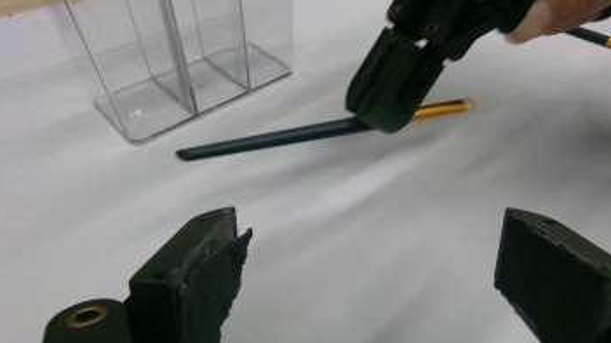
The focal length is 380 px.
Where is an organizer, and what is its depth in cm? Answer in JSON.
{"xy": [173, 54], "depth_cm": 20.5}
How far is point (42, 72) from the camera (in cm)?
26.3
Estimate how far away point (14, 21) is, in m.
0.304
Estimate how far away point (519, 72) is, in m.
0.315
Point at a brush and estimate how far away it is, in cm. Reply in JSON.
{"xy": [347, 126], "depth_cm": 17.2}
